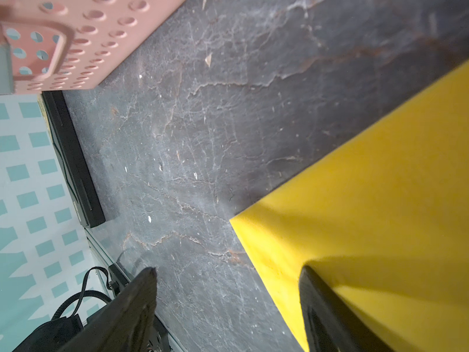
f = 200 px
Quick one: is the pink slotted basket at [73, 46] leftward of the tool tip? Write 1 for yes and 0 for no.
1
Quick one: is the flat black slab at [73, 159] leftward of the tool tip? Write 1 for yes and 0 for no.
1
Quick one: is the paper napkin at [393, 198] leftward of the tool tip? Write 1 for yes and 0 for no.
0
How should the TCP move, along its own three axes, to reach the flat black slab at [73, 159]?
left by 25.8 cm; down by 4.9 cm; forward by 24.6 cm
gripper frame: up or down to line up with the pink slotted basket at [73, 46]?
up
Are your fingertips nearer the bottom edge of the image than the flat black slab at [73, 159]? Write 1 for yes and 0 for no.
1
